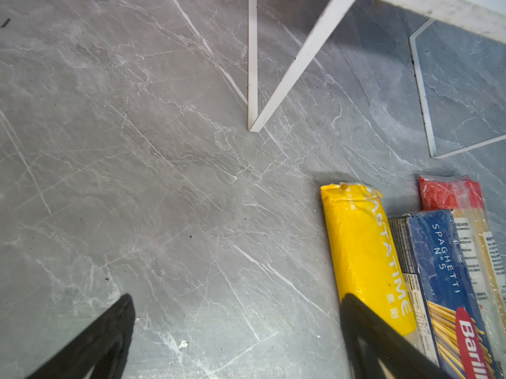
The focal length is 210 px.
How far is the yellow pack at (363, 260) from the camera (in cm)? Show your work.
Real size ≈ 7.0 cm
Opposite edges: (334, 269), (395, 252)
Size in pixels = √((395 - 334)² + (269 - 252)²) = 63 px
Depth = focal length × real size / size in pixels = 210 × 7.0 / 63 = 23.3 cm
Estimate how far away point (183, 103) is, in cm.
23.5
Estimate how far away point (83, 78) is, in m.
0.21
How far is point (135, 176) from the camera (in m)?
0.21
